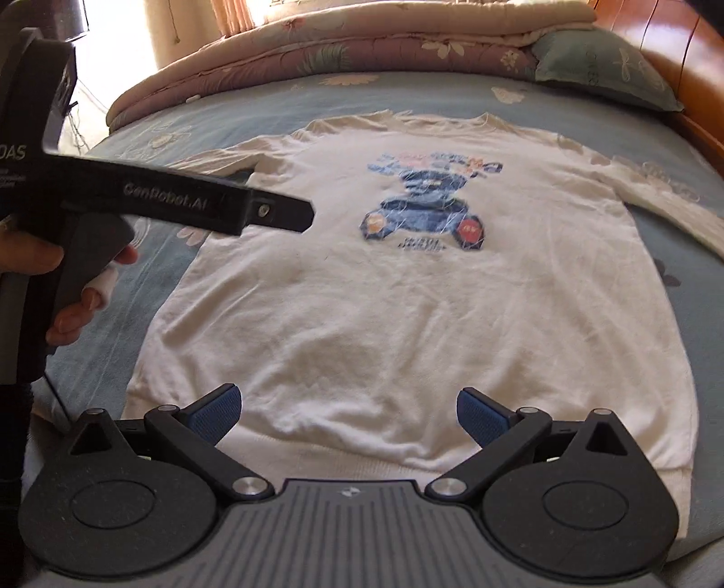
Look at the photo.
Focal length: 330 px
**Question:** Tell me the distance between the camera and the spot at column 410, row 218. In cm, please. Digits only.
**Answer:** 28.0

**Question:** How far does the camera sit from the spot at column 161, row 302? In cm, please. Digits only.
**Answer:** 26.2

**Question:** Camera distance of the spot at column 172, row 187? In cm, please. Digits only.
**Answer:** 10.4

